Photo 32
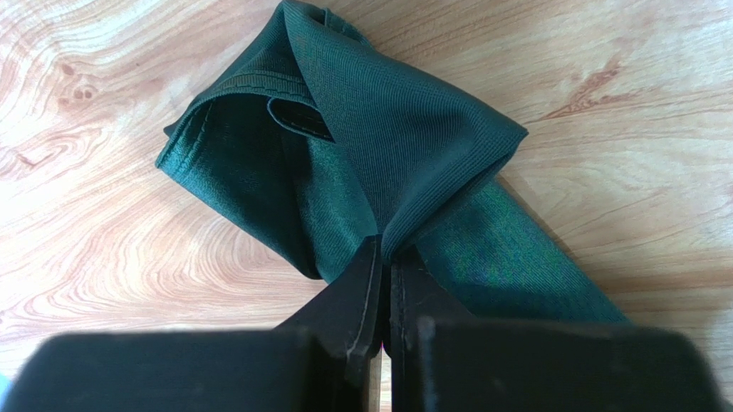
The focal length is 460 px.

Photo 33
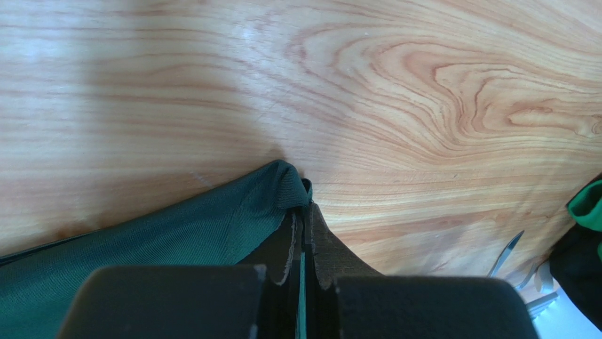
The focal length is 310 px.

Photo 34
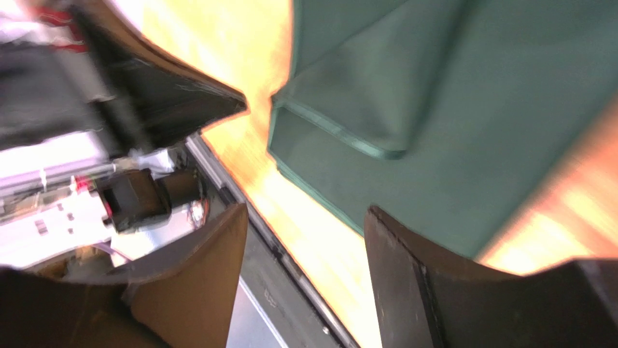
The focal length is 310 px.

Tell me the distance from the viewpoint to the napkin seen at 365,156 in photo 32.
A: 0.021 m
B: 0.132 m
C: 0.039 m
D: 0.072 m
B: 0.132 m
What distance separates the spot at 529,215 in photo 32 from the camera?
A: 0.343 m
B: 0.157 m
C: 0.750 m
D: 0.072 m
B: 0.157 m
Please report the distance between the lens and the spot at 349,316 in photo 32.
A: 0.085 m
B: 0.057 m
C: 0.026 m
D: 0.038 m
A: 0.085 m
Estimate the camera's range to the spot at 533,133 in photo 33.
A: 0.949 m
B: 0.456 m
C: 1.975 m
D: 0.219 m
D: 0.219 m
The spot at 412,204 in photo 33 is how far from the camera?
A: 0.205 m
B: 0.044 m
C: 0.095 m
A: 0.205 m
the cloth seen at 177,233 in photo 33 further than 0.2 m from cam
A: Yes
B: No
B: No
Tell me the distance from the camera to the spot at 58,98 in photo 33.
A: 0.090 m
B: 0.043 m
A: 0.090 m
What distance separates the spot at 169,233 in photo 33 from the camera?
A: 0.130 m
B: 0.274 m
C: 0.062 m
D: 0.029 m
A: 0.130 m
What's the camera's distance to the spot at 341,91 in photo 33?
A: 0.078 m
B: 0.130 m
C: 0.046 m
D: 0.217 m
B: 0.130 m
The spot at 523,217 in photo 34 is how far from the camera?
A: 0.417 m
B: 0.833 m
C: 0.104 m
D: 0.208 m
D: 0.208 m
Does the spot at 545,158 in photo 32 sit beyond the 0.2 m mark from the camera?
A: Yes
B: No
B: No
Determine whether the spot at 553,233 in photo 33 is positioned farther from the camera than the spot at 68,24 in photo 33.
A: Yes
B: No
A: Yes
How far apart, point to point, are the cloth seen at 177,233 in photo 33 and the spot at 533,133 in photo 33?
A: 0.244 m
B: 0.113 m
A: 0.244 m
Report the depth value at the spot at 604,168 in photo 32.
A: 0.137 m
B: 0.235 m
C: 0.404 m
A: 0.137 m
